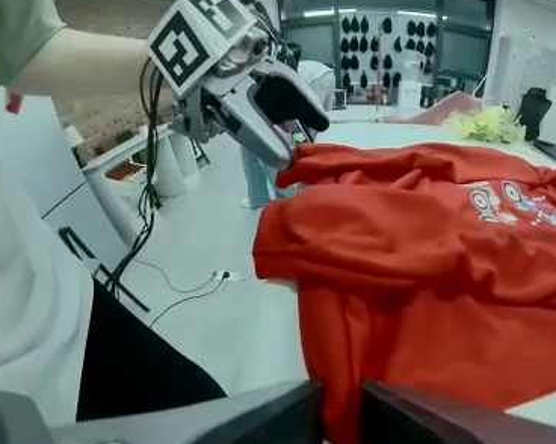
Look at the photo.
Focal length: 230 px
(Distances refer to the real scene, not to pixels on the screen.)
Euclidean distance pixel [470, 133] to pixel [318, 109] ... 0.4 metres
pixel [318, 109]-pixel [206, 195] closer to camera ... pixel [318, 109]
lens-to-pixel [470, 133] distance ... 0.4 metres
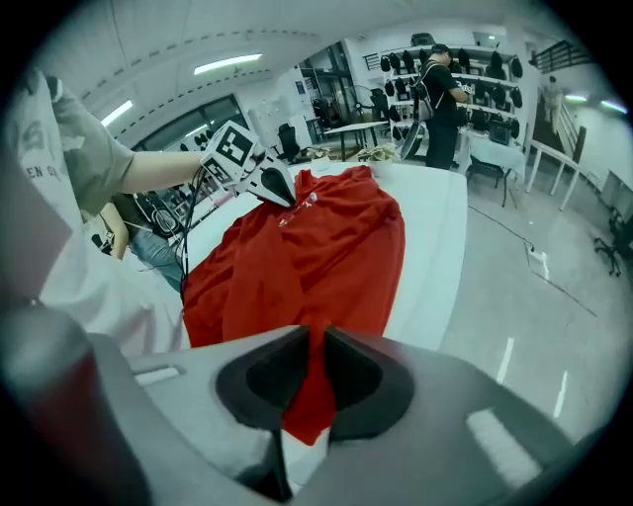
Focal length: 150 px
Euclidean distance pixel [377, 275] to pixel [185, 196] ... 4.7 metres
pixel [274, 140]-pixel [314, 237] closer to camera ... pixel [314, 237]
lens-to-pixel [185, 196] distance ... 3.0 metres
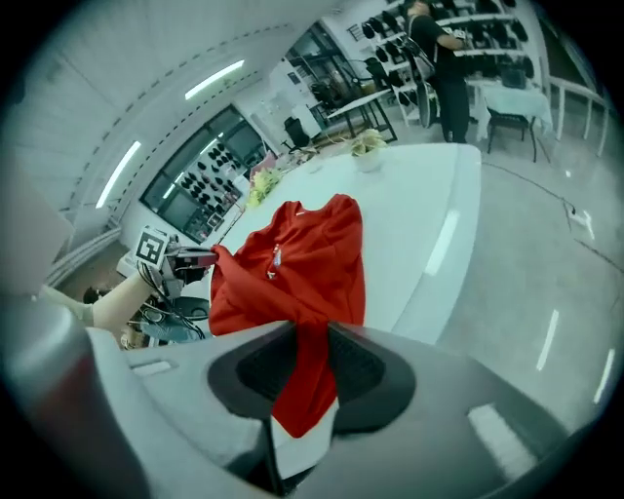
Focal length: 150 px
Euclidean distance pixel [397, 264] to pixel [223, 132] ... 5.1 metres
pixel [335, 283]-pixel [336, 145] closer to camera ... pixel [335, 283]
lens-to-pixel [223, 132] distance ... 3.1 metres
